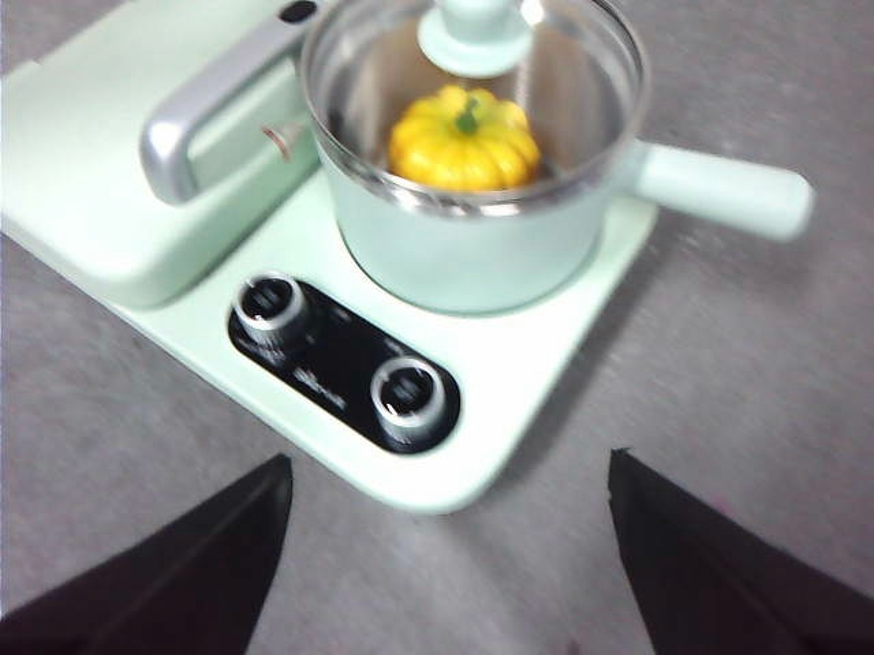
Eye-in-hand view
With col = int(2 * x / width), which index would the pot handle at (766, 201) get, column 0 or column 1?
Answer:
column 1
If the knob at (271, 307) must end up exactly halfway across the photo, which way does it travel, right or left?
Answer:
right
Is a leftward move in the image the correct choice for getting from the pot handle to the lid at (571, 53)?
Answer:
yes
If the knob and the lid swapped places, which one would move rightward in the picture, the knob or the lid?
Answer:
the knob
